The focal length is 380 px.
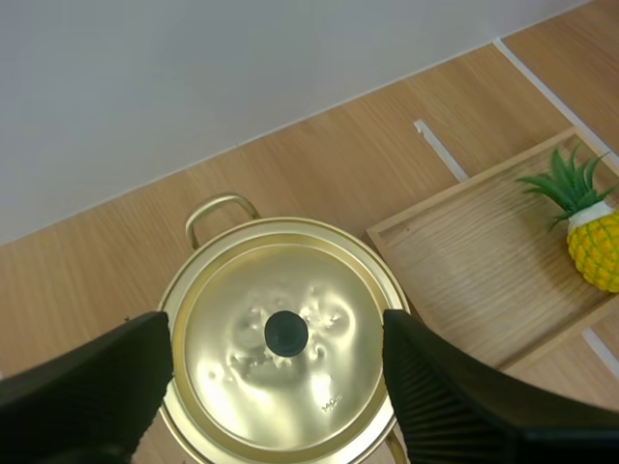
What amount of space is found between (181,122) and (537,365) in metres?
0.365

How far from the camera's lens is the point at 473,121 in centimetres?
41.7

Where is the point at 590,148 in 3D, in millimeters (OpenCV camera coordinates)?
(280, -85, 380)

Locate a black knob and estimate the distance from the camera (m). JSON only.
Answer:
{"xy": [287, 333], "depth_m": 0.226}

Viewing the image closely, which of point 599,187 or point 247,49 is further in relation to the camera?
point 599,187

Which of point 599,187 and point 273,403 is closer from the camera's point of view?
point 273,403

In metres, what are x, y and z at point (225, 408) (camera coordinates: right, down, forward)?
(-0.056, 0.110, 0.231)

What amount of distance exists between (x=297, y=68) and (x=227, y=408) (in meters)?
0.277

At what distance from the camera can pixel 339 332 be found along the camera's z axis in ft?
0.813

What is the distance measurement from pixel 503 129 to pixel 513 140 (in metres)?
0.017

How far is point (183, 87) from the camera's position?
0.940ft

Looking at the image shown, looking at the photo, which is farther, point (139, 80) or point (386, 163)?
point (386, 163)

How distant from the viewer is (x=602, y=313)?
0.312m

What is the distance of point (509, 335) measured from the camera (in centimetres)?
31.7

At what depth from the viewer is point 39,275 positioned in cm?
32.7

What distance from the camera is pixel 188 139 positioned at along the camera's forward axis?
1.121ft

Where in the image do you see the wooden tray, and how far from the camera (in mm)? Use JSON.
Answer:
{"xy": [484, 280], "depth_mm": 336}

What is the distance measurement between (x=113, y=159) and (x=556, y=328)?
404 mm

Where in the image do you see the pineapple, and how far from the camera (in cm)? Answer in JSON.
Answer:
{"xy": [592, 237], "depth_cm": 30.9}

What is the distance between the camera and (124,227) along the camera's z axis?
1.144ft
